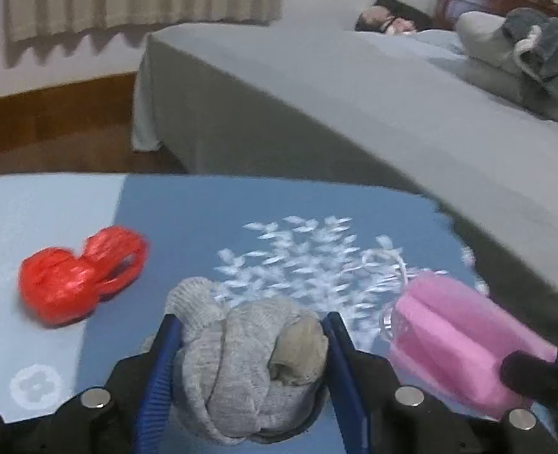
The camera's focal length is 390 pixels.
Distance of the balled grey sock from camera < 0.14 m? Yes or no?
yes
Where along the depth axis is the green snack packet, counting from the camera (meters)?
There isn't a green snack packet in this view.
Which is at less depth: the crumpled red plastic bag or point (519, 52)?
the crumpled red plastic bag
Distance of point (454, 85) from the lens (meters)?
1.281 m
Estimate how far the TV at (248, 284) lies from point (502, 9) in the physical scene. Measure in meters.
This photo doesn't show any TV.
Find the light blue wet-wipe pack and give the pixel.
I can't see the light blue wet-wipe pack here.
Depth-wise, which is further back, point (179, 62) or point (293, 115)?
point (179, 62)
